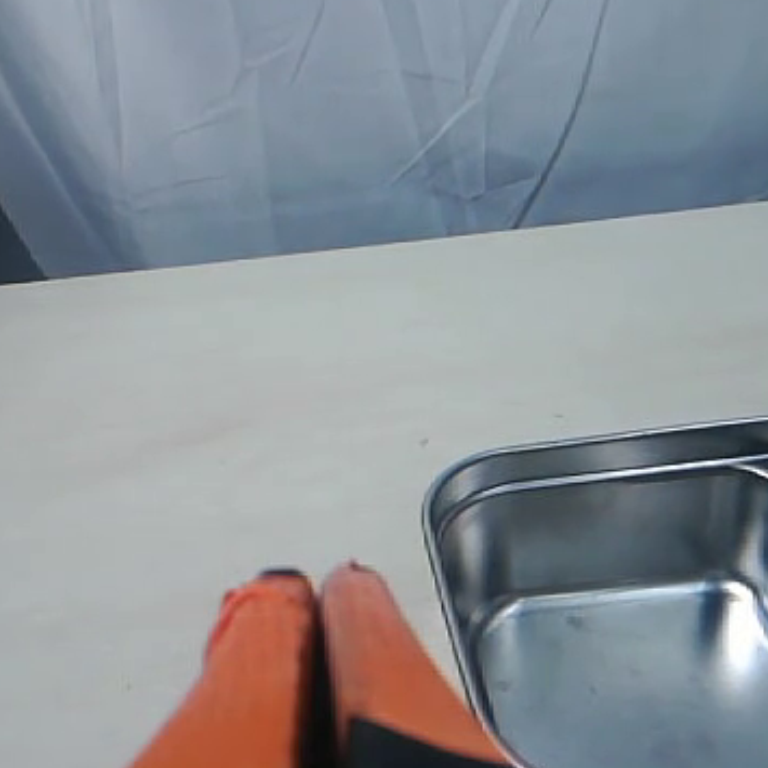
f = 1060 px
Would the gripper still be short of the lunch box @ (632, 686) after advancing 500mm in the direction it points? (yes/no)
no
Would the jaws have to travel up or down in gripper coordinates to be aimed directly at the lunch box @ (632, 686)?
down
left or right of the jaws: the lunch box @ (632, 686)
right
